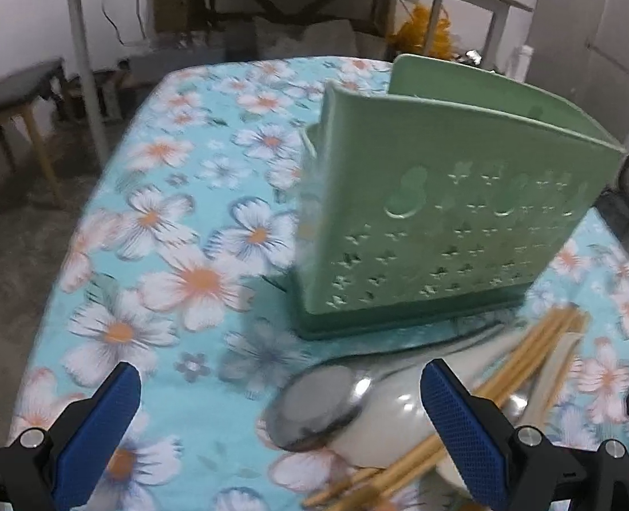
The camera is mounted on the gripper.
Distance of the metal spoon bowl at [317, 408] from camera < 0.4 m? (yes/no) yes
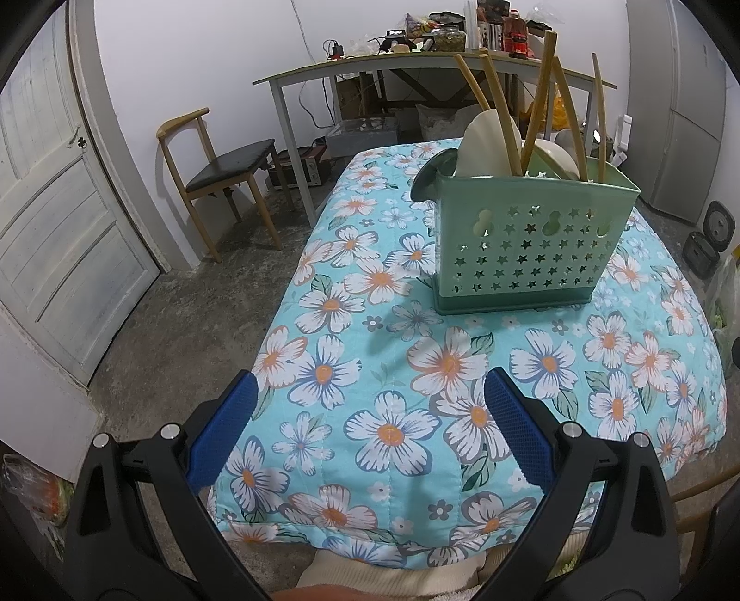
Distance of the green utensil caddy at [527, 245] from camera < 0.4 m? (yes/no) yes
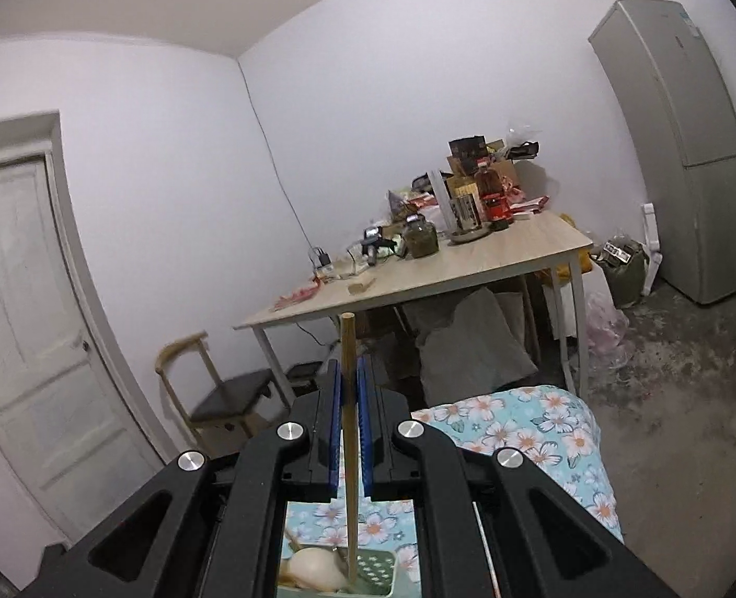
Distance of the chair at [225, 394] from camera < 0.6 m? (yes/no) no
